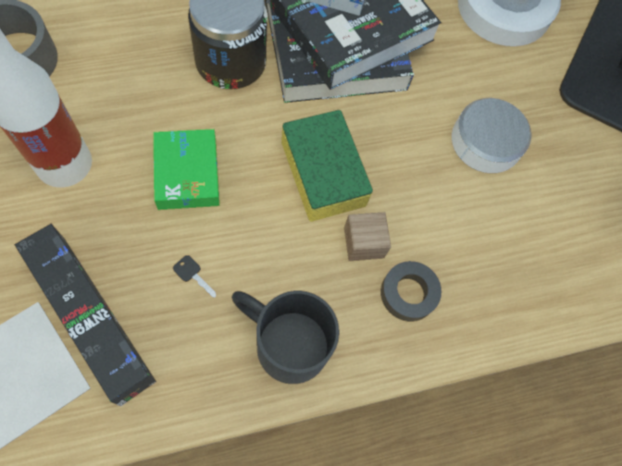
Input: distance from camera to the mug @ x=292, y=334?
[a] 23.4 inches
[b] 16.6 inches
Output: [a] 23.4 inches
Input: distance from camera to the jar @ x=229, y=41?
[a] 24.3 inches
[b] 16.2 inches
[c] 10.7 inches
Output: [a] 24.3 inches
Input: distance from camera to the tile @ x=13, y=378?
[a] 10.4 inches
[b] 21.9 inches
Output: [b] 21.9 inches
